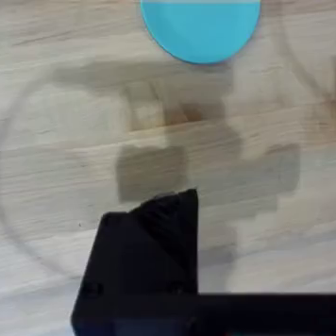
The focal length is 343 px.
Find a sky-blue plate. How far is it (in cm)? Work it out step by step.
Position in the image: (201, 27)
Edge pixels: (148, 32), (253, 32)
Span in the image = 253 - 148 = 105 px
Real span ~ 10.1 cm
Depth = focal length * real span / span in the image = 343 * 10.1 / 105 = 33.0 cm
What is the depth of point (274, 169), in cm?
37.3
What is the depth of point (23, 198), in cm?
33.2
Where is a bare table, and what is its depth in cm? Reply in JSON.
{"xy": [11, 112], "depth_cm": 31.7}
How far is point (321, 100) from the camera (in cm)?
36.9
